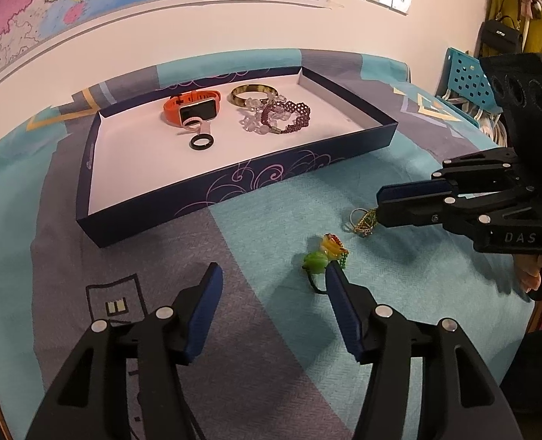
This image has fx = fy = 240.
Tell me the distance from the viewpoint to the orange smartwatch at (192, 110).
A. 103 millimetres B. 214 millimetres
B
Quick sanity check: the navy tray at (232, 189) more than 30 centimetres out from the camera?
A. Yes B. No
B
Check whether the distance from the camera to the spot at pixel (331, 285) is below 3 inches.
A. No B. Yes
A
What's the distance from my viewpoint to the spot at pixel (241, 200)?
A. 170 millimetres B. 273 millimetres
A
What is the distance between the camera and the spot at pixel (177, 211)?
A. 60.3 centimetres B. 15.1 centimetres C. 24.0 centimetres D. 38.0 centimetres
B
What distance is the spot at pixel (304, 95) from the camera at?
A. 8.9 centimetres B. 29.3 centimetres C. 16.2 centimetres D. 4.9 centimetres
B
